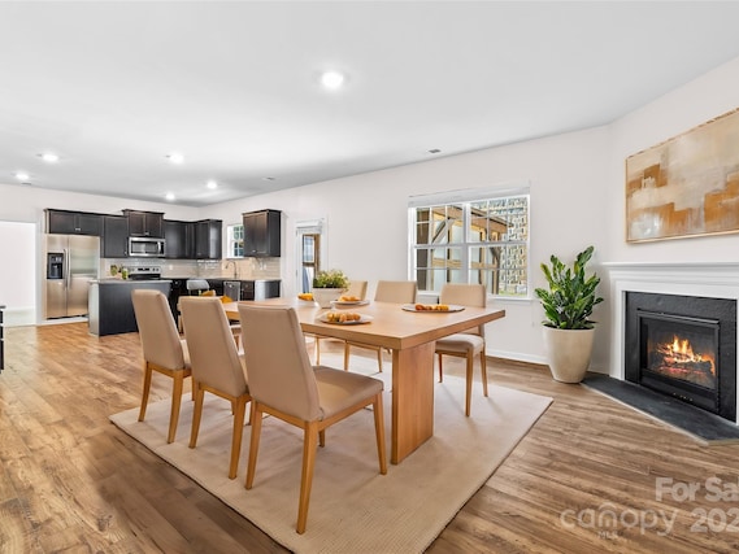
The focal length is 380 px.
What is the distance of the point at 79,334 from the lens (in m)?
6.14

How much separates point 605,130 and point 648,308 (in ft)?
6.03

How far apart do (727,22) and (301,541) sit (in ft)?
11.7

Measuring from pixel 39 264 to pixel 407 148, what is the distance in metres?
6.94

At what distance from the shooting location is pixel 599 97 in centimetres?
319

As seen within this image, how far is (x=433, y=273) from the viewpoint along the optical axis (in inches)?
204

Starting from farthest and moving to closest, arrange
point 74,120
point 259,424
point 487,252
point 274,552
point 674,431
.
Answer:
point 487,252
point 74,120
point 674,431
point 259,424
point 274,552

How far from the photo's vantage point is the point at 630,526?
1589 mm

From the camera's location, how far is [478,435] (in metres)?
2.43

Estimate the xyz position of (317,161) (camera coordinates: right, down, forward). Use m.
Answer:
(-0.70, -1.56, 5.12)

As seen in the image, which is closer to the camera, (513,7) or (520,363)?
(513,7)

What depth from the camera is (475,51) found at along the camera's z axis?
2503mm

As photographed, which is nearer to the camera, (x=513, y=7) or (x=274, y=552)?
(x=274, y=552)

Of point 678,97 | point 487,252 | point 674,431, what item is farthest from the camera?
point 487,252

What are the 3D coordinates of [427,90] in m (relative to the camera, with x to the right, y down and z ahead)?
(0.47, -1.51, 3.06)

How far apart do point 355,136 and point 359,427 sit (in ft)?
9.81

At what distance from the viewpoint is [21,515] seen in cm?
167

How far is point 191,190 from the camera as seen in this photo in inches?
280

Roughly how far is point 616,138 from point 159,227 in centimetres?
809

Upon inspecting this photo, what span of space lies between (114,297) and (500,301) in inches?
230

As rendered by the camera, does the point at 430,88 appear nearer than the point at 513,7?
No

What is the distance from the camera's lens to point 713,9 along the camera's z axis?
6.89 ft

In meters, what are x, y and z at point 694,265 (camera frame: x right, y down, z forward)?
(2.38, -0.09, 2.75)
